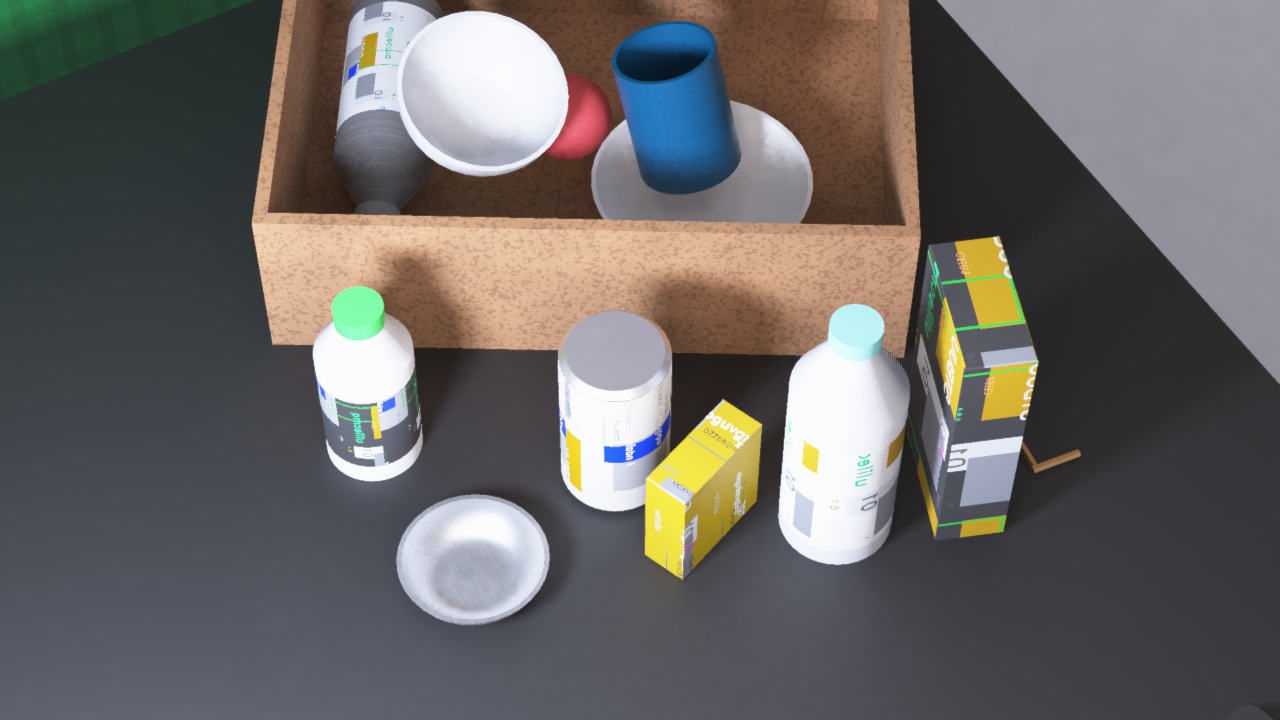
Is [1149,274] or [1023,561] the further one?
[1149,274]

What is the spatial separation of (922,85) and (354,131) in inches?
15.57

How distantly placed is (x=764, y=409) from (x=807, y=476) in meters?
0.14

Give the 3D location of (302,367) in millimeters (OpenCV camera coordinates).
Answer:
(-213, 5, 1693)

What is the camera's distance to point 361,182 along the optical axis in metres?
1.72

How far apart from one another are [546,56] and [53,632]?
1.561 ft

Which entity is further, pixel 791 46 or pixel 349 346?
pixel 791 46

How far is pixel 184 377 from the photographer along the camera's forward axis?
66.47 inches

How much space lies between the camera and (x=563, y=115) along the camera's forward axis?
170.3 centimetres

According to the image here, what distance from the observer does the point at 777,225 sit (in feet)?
5.28

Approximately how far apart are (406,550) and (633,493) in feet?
0.46

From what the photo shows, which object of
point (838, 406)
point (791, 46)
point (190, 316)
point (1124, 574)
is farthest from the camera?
point (791, 46)

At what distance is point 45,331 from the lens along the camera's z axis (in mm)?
1709

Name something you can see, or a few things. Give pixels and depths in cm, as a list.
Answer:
- bowl [481, 93]: 174.2 cm
- can [613, 407]: 153.8 cm

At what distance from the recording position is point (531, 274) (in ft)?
5.39

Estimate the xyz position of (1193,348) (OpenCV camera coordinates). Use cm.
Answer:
(35.1, -0.7, 170.6)

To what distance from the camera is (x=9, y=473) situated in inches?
64.73

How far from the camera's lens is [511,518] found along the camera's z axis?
160.6 cm
